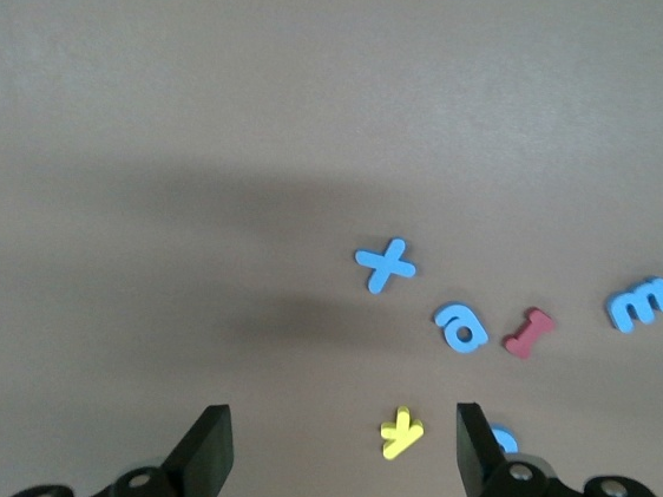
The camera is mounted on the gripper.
Operator: Which side of the red letter at (526, 333) are the gripper jaws on in the image, right or left?
Robot: Left
Operator: is the yellow letter at (401, 436) left or right of the red letter at (526, 333) in this picture?
Robot: Left
Operator: To reach the red letter at (526, 333), which vertical direction in the picture must the yellow letter at (401, 436) travel?
Robot: Up
